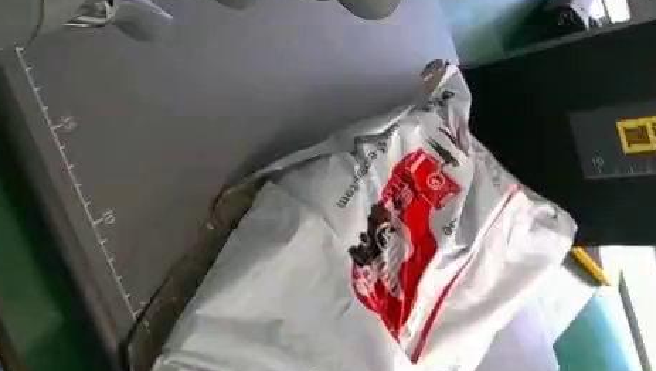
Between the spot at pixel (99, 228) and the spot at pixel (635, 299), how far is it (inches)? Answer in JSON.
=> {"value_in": 27.9}
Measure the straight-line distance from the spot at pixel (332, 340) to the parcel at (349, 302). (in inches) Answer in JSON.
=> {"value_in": 0.7}
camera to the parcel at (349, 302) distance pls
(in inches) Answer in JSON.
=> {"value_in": 10.7}
